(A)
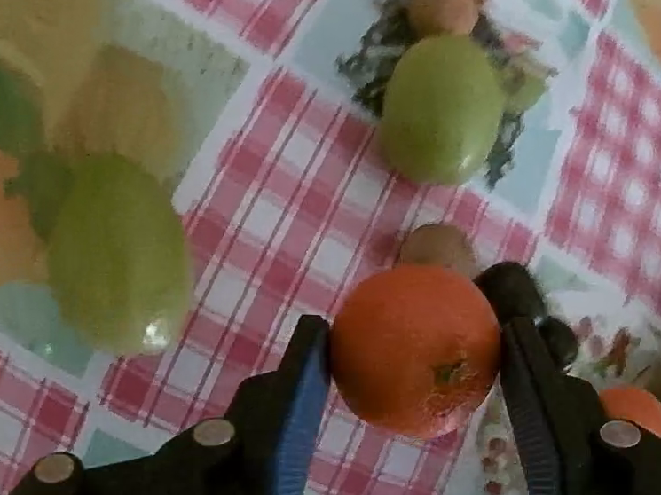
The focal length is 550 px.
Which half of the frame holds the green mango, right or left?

right

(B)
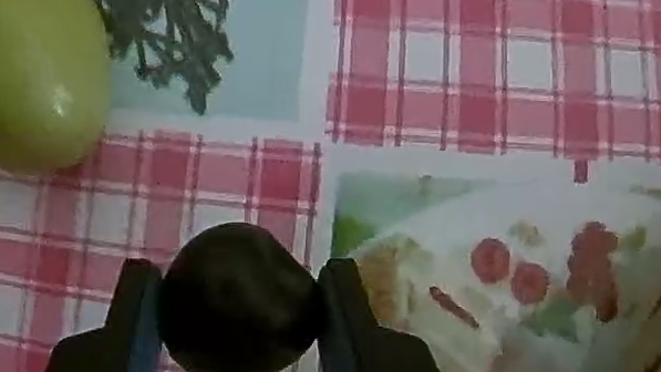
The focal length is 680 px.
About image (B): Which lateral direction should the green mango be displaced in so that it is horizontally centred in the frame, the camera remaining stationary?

right

